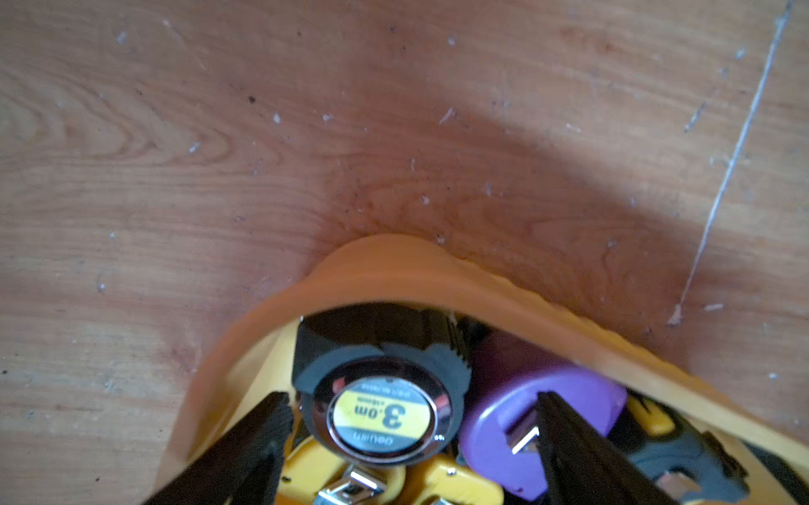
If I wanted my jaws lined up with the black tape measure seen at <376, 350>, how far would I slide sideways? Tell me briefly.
Just about 1.0cm to the left.
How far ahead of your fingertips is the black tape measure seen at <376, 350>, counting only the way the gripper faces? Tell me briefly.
Around 0.5cm forward.
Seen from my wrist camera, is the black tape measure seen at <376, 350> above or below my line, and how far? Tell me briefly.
Roughly 1.9cm up.
